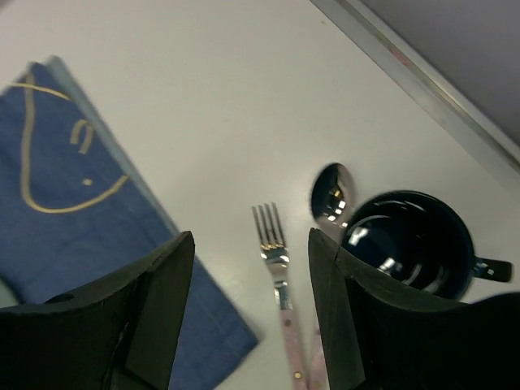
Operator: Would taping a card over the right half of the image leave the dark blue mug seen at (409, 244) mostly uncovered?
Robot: No
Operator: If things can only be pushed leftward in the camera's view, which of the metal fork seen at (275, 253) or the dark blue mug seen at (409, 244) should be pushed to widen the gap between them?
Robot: The metal fork
